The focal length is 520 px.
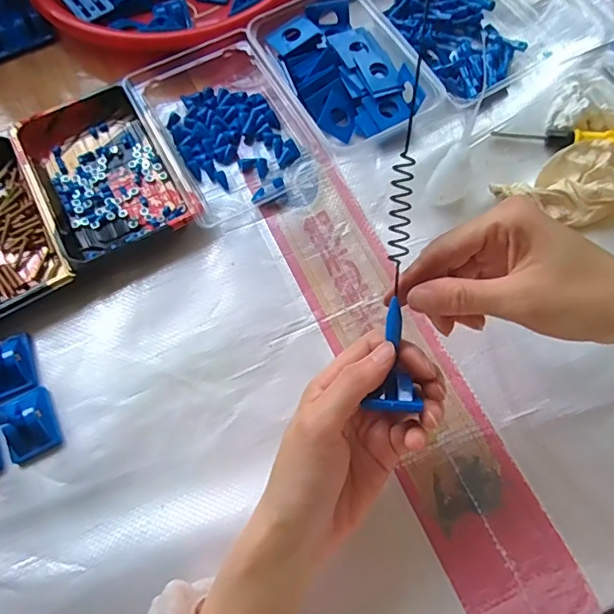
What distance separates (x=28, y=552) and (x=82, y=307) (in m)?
0.17

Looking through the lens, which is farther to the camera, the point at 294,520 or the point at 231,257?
the point at 231,257

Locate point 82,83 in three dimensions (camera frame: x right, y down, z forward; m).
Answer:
(-0.224, -0.223, 0.520)

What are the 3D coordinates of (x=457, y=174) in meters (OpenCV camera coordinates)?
(0.111, -0.097, 0.372)

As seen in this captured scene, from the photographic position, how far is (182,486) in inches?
14.20

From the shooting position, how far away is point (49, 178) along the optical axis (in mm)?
451

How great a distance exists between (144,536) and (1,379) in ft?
0.51

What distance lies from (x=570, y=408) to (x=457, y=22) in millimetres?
366

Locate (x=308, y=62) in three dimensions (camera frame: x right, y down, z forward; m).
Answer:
(0.001, -0.216, 0.449)

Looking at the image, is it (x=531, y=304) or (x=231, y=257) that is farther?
(x=231, y=257)

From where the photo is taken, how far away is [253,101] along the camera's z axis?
1.520 ft

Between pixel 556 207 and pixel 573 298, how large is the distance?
0.570 ft

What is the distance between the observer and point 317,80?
445 millimetres

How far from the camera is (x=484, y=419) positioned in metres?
0.35

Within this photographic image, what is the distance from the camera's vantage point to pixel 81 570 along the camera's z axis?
0.34 meters

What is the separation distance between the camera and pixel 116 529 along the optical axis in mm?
351

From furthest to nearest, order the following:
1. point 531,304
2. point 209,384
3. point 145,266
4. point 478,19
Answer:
point 478,19
point 145,266
point 209,384
point 531,304

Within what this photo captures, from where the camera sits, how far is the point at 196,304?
0.40 meters

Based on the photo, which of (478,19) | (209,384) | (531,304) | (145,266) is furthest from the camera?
(478,19)

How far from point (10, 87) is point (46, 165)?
0.12 meters

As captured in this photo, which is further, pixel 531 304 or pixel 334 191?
pixel 334 191

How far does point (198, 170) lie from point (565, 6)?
398 millimetres

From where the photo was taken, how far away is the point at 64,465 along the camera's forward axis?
372 millimetres
